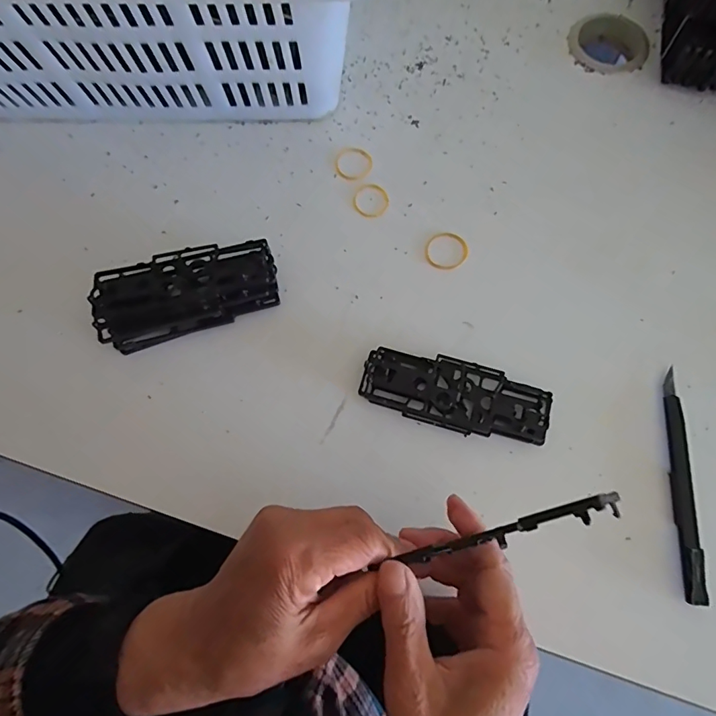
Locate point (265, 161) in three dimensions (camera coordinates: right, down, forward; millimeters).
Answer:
(-78, -166, 398)

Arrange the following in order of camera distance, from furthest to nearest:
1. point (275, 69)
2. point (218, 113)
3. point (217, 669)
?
point (218, 113) → point (275, 69) → point (217, 669)

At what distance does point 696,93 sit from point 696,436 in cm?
29.9

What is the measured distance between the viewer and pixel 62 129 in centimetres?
41.8

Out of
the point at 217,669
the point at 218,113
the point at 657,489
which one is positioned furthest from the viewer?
the point at 218,113

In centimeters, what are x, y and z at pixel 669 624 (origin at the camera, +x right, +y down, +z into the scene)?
(18.5, 15.8, 28.0)

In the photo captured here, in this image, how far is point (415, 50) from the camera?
0.435 meters

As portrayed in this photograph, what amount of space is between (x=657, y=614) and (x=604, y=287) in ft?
0.718

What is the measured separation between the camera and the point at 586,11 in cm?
44.7

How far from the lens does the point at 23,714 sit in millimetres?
234

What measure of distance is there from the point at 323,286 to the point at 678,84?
354 mm

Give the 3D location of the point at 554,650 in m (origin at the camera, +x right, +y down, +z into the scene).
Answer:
(0.117, 0.174, 0.281)

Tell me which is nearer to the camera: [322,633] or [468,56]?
[322,633]

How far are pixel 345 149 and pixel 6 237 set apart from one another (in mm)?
321

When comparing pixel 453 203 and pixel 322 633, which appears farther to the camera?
pixel 453 203

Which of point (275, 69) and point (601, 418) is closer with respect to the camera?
point (601, 418)

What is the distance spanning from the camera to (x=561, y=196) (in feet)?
1.247

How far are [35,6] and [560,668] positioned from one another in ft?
4.316

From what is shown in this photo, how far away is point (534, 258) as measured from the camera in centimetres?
36.3

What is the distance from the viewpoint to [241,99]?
15.14 inches

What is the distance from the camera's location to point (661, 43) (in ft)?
1.395

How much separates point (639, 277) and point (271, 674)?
355mm

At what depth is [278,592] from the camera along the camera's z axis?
21.0 cm
